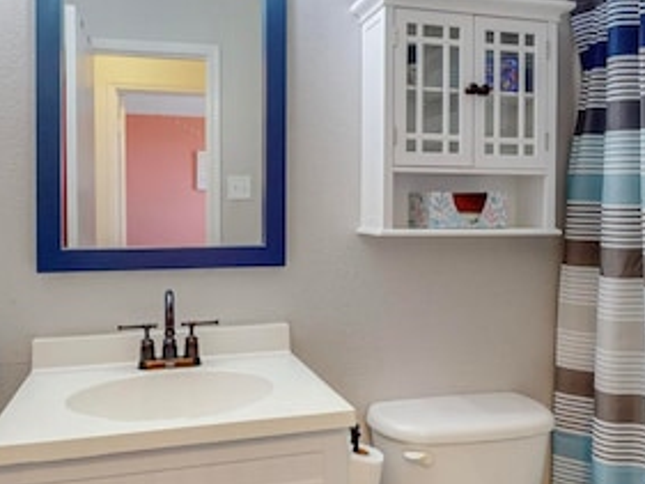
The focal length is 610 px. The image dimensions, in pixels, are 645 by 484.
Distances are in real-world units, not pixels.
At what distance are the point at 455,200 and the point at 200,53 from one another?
32.1 inches

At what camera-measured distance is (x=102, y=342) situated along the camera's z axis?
1.57 meters

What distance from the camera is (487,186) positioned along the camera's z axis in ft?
6.02

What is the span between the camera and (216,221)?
64.5 inches

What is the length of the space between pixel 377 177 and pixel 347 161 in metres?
0.13

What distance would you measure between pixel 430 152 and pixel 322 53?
16.1 inches

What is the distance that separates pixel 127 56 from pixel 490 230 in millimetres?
1077

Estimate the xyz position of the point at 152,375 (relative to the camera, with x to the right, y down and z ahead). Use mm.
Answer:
(-408, 318, 1512)

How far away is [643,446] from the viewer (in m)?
1.61

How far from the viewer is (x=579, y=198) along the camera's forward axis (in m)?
1.78

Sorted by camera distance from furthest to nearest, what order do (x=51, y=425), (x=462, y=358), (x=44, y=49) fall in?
(x=462, y=358)
(x=44, y=49)
(x=51, y=425)

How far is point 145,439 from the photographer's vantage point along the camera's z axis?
114 cm

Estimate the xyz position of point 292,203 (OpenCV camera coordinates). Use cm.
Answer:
(-8, -11, 168)

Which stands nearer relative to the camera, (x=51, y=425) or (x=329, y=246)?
(x=51, y=425)

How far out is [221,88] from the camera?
1.62 metres

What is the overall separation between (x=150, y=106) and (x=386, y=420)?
1.04 meters

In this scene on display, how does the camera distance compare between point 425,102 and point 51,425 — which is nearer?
point 51,425

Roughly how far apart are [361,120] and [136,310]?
793mm

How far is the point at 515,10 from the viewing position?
163 cm

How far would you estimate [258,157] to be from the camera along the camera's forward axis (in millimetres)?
1648

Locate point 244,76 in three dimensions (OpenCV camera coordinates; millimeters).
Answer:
(-208, -452, 1632)

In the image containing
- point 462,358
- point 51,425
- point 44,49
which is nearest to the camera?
point 51,425
